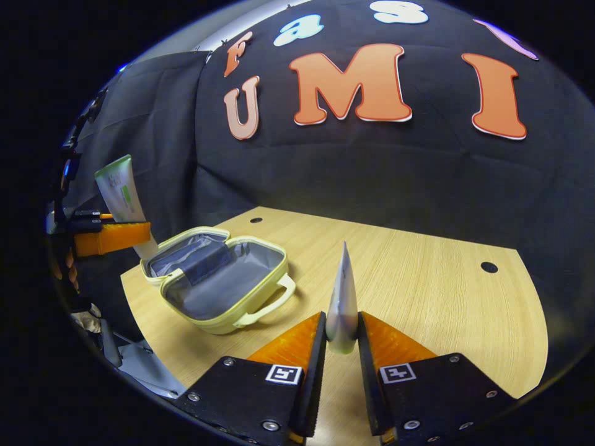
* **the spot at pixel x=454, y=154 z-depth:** 37.7cm
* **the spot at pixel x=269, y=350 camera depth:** 8.9cm
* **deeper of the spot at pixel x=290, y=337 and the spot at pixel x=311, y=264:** the spot at pixel x=311, y=264
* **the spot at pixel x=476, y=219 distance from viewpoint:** 41.8cm
